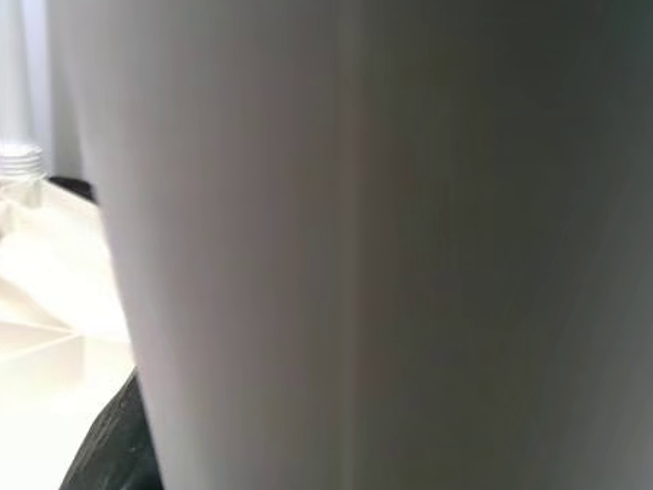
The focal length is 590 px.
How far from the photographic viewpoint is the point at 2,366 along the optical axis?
289 mm

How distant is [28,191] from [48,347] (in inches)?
10.48

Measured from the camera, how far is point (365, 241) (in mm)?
45

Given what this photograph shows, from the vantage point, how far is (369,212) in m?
0.04

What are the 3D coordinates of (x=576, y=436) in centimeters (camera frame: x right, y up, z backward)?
(2.3, -1.7, -5.5)

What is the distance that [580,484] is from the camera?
0.06m

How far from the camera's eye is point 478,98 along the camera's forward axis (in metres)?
0.04

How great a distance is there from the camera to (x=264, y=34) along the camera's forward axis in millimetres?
42

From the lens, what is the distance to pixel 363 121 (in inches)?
1.66

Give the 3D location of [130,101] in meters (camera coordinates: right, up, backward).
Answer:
(-0.017, 0.012, -0.050)

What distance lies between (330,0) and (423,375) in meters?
0.03

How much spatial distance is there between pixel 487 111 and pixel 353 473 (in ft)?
0.11

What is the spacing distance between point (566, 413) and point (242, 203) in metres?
0.03

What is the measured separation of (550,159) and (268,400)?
0.101 ft

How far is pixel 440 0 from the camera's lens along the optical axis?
0.129 ft

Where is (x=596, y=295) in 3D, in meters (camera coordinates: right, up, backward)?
(0.022, -0.004, -0.049)

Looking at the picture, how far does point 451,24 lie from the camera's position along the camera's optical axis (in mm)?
40
